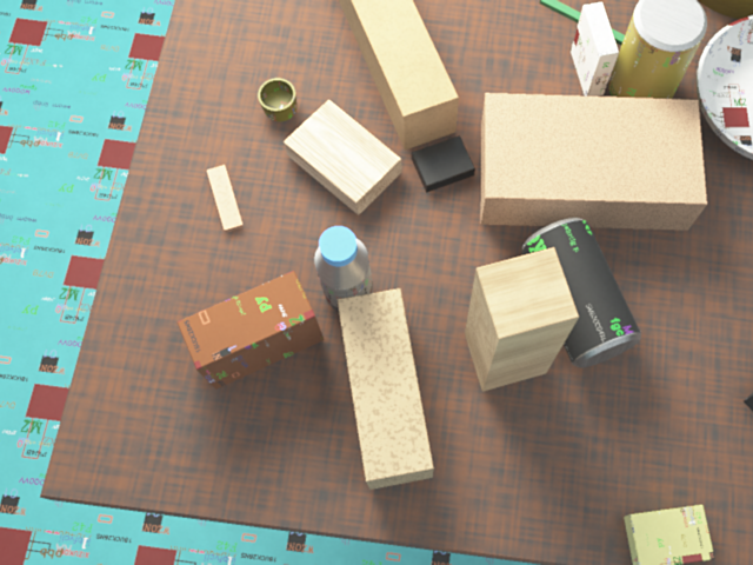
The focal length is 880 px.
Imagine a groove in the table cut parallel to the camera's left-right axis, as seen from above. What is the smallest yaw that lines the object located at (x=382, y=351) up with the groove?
81°

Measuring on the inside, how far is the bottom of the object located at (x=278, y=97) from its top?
18 millimeters

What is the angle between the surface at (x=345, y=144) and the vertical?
90°

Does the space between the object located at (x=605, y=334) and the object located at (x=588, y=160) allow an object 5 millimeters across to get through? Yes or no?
Yes

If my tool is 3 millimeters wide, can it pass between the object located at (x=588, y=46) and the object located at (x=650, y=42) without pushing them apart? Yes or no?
Yes

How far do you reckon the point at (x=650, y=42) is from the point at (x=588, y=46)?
84 millimeters

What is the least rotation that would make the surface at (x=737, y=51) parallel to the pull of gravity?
52°

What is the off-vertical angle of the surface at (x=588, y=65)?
0°

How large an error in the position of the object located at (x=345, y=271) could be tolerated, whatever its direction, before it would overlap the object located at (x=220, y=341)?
17 millimeters

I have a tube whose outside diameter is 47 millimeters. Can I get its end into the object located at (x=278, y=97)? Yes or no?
No

